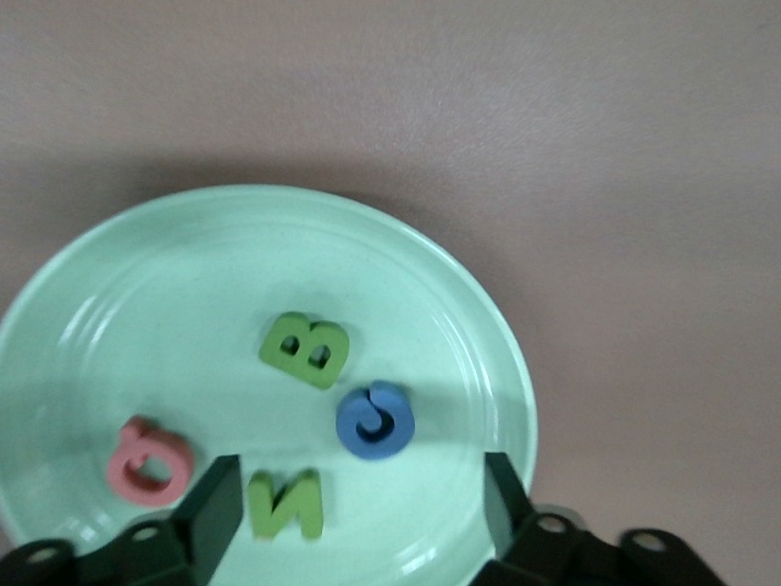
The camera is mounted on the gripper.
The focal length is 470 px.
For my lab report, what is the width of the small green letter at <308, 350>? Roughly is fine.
About 30 mm.
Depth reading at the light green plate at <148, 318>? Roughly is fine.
About 175 mm.
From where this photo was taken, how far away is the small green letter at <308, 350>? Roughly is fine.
About 177 mm.
